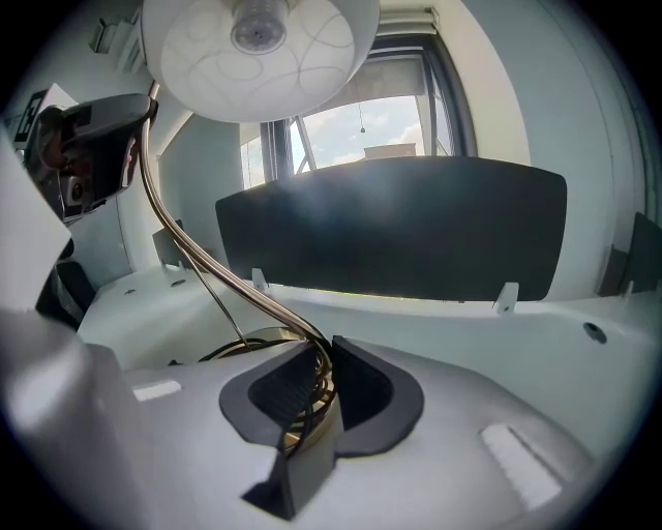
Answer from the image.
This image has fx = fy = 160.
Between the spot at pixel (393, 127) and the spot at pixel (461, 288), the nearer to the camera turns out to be the spot at pixel (461, 288).
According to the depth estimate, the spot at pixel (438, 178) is 178 millimetres from the camera.
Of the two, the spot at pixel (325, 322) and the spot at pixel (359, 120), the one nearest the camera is the spot at pixel (325, 322).
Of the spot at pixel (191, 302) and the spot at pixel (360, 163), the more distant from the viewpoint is the spot at pixel (191, 302).
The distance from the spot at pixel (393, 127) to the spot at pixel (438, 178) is 628 millimetres.
